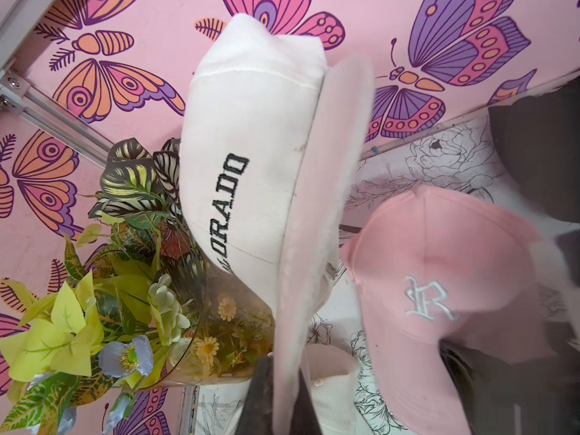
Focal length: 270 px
Find the distance between pixel (60,252) and the white embroidered monogram at (440,254). 0.478 m
Estimate depth: the white embroidered monogram at (440,254). 0.258 m
pixel (415,179) further from lens than pixel (560,209)
(yes/no) yes
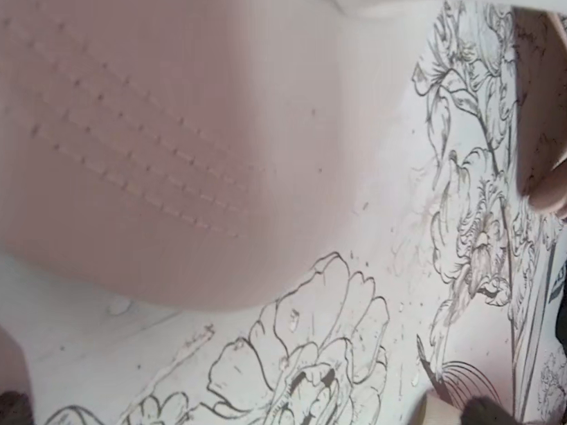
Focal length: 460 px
Find the distance between pixel (487,410) and pixel (502,151). 0.182 m
Estimate depth: pixel (487,410). 0.102 m
pixel (162,275) further from lens than pixel (395,281)
(yes/no) no
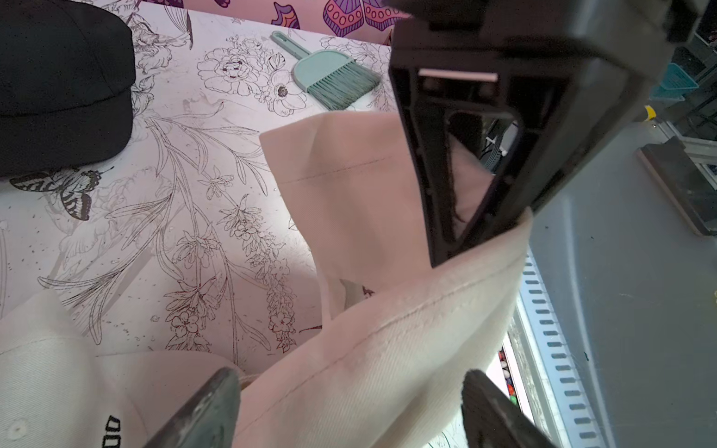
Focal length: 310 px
Find the distance between pixel (692,404) and pixel (134,278). 0.593 m
Estimate depth: pixel (134,278). 0.293 m
